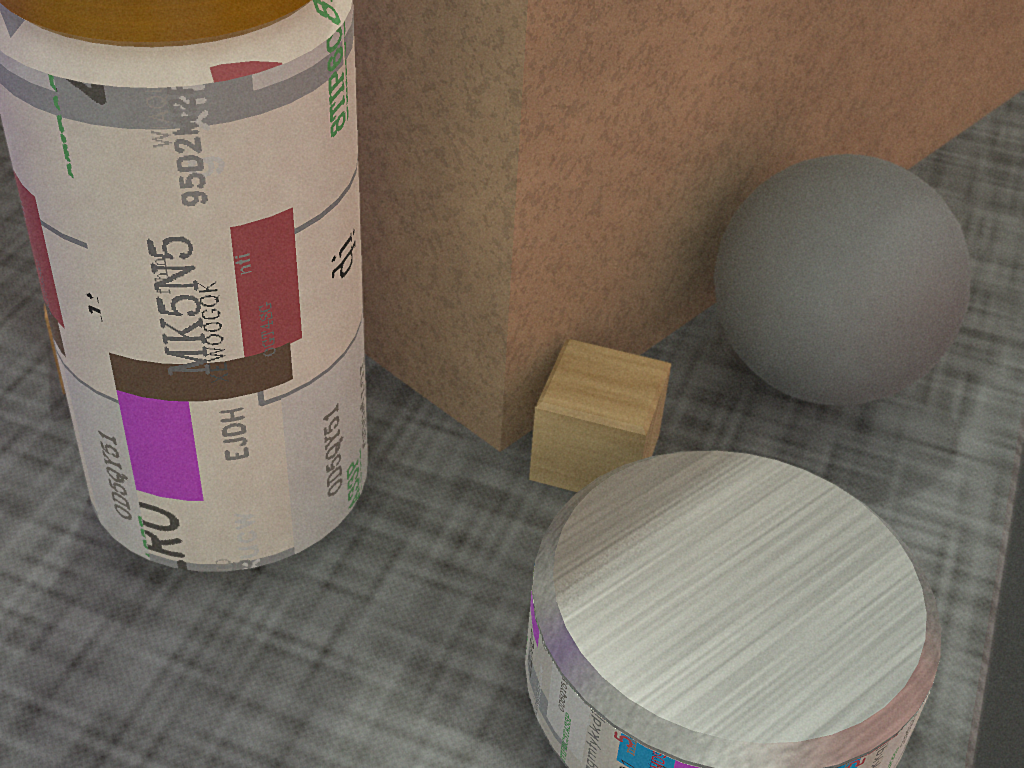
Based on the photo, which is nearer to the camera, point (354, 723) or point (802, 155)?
point (354, 723)

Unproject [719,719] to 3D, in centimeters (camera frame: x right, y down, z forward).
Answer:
(3.9, 6.3, 25.3)

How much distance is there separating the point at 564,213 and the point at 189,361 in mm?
98

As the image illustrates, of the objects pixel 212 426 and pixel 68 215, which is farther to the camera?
pixel 212 426

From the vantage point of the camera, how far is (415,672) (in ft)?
0.984

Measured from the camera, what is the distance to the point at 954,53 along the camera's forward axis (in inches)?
17.46

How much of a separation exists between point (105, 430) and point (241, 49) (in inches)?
3.82

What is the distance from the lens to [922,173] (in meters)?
0.464

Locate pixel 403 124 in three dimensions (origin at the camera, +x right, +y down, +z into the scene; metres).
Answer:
(-0.026, -0.061, 0.316)

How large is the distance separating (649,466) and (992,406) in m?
0.128

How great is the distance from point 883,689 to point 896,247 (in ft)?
0.382

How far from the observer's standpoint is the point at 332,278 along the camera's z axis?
10.87 inches

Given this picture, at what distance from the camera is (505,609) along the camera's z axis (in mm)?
314

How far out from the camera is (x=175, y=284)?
255mm

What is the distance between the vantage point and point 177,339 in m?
0.264

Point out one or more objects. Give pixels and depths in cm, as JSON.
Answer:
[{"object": "ball", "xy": [842, 279], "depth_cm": 32.7}, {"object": "can", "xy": [727, 621], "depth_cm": 27.1}]

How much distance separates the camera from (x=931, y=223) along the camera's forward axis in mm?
334

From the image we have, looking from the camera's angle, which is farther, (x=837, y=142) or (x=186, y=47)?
(x=837, y=142)
